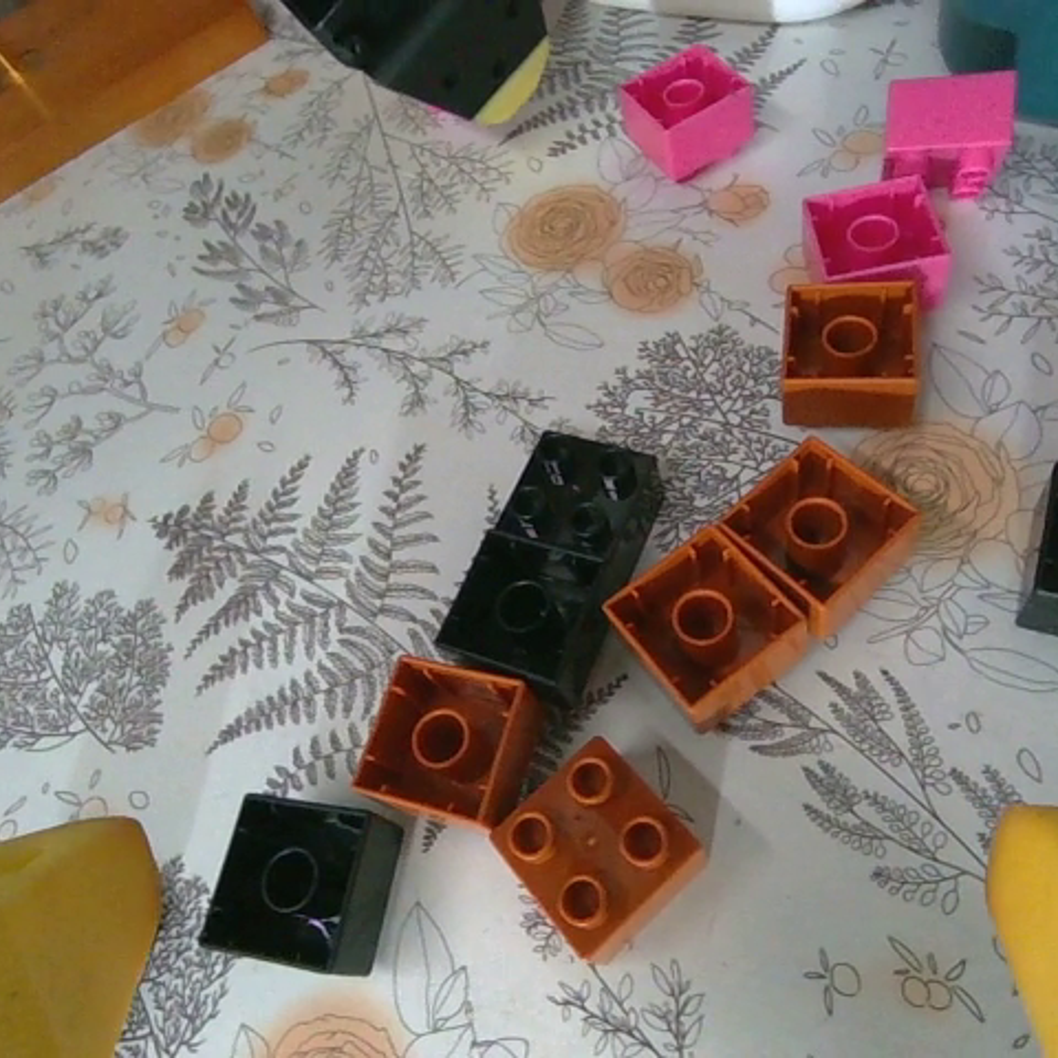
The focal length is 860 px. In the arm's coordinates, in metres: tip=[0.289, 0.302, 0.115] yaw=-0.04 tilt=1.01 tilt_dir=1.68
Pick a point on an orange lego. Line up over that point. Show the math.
Orange lego: at (600, 843)
Where the gripper would land: (680, 949)
Gap right in the picture ≈ -0.013 m
Gap up in the picture ≈ 0.018 m
Picture right, in the arm's axes = (cos(yaw), sin(yaw)) = (cos(-0.04), sin(-0.04)) = (0.999, -0.040)
Picture up, in the arm's axes = (-sin(yaw), cos(yaw)) = (0.040, 0.999)
Move = gap right · picture right + gap up · picture up = -0.013 · (0.999, -0.040) + 0.018 · (0.040, 0.999) = (-0.012, 0.019) m
Target = tip + move = (0.289, 0.302) + (-0.012, 0.019) = (0.277, 0.321) m
Distance to move = √((-0.012)² + 0.019²) = 0.022 m
Lined up before the move (within 0.02 m)? 0.022 ≥ 0.02, so no
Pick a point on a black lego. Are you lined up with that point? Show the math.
Black lego: at (303, 884)
Where the gripper would land: (680, 949)
Gap right in the picture ≈ -0.078 m
Gap up in the picture ≈ 0.013 m
Picture right, in the arm's axes = (cos(yaw), sin(yaw)) = (cos(-0.04), sin(-0.04)) = (0.999, -0.040)
Picture up, in the arm's axes = (-sin(yaw), cos(yaw)) = (0.040, 0.999)
Move = gap right · picture right + gap up · picture up = -0.078 · (0.999, -0.040) + 0.013 · (0.040, 0.999) = (-0.077, 0.016) m
Target = tip + move = (0.289, 0.302) + (-0.077, 0.016) = (0.212, 0.318) m
Distance to move = √((-0.077)² + 0.016²) = 0.079 m
Lined up (within 0.02 m)? 0.079 ≥ 0.02, so no
